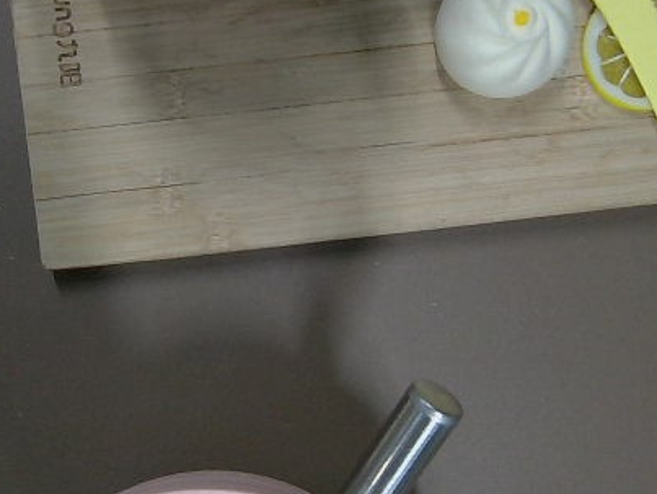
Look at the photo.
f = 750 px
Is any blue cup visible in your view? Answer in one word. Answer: No
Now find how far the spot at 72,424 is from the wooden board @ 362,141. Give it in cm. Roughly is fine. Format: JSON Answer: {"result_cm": 20}
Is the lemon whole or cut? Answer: The lemon is cut, with its inner segments showing.
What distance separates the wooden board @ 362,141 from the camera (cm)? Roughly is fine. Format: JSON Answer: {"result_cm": 35}
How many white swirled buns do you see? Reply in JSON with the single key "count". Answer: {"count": 1}
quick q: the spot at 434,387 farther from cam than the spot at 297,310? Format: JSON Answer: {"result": false}
